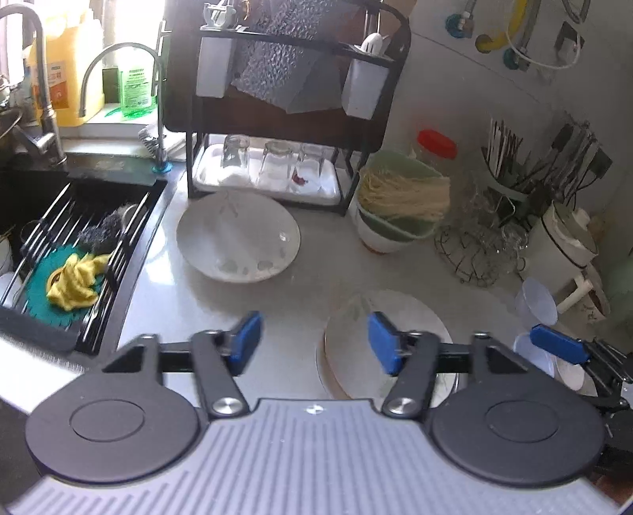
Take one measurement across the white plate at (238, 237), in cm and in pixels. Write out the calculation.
True size ≈ 18.1 cm
Opposite edges: (176, 232), (299, 242)
Apparent size = √((299 − 176)² + (242 − 232)²) = 123 px
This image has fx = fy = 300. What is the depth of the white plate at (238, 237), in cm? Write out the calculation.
Distance from the camera = focal length × true size / apparent size = 300 × 18.1 / 123 = 44.1 cm
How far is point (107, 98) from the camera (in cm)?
55.4
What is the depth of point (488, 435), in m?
0.044
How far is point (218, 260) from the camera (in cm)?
41.7
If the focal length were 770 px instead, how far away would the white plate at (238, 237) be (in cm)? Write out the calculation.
Distance from the camera = focal length × true size / apparent size = 770 × 18.1 / 123 = 113.3 cm
